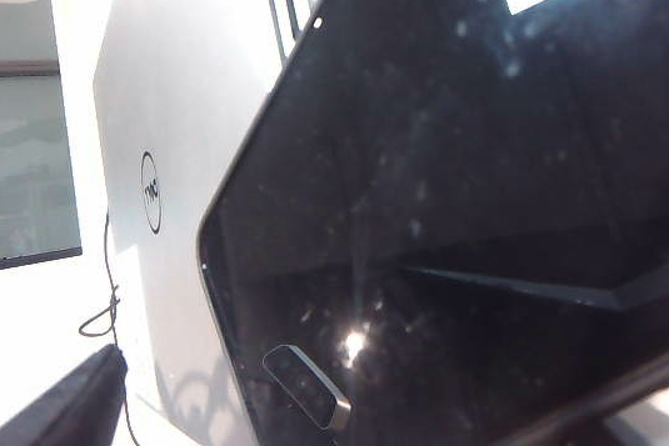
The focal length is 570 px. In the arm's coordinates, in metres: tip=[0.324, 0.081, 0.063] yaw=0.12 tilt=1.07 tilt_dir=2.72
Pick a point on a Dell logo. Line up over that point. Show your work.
Dell logo: at (149, 183)
Going straight down, the gripper lands at: (321, 365)
Offset right in the image ≈ -0.209 m
Offset up in the image ≈ 0.001 m
Image right, in the arm's axes = (cos(yaw), sin(yaw)) = (cos(0.12), sin(0.12)) = (0.993, 0.120)
Image up, in the arm's axes = (-sin(yaw), cos(yaw)) = (-0.120, 0.993)
Move = offset right · image right + offset up · image up = -0.209 · (0.993, 0.120) + 0.001 · (-0.120, 0.993) = (-0.208, -0.024) m
New position = tip + move = (0.324, 0.081) + (-0.208, -0.024) = (0.116, 0.057) m
Length of the move = √((-0.208)² + (-0.024)²) = 0.209 m
Already lined up (within 0.02 m)? 0.209 ≥ 0.02, so no
